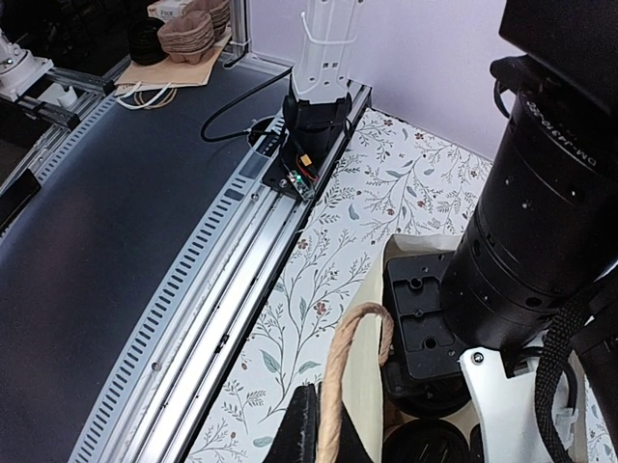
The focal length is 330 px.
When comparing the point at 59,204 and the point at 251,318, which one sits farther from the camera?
the point at 59,204

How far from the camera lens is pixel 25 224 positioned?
424mm

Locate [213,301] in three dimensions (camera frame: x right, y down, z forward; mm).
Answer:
(-124, 92, 404)

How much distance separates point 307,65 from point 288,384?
0.370 meters

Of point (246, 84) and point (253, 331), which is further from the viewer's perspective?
point (246, 84)

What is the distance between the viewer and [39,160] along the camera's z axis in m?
0.486

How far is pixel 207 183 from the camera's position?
0.486 m

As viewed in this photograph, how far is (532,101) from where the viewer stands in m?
0.072

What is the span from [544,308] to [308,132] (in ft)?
1.317

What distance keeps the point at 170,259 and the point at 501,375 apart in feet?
1.353

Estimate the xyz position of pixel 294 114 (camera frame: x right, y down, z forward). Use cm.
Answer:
(-2.0, -14.9, 40.8)

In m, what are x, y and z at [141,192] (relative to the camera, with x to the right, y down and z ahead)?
(-0.266, -0.058, 0.471)

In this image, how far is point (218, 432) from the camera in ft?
1.078

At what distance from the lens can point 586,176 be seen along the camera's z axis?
0.058 meters

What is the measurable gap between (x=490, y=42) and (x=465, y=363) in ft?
1.764

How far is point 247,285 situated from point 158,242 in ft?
0.475

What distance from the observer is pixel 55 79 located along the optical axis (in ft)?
1.918

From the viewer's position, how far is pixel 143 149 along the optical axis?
51.0 cm

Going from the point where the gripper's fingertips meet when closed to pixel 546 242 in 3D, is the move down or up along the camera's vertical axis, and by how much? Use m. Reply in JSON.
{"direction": "up", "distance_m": 0.049}

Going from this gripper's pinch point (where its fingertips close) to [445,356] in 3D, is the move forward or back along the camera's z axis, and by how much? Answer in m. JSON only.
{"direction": "forward", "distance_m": 0.041}

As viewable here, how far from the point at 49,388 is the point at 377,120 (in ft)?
2.283

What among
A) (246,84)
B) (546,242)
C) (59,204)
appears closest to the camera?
(546,242)

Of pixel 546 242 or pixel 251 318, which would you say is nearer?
pixel 546 242

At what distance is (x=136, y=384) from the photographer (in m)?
0.342

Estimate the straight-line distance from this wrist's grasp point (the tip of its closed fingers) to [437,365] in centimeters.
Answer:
6.9

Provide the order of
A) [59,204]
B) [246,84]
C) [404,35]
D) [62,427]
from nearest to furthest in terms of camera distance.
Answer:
[62,427], [59,204], [404,35], [246,84]

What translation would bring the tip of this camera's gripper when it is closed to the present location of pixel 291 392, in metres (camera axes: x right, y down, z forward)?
(-0.024, 0.142, 0.267)
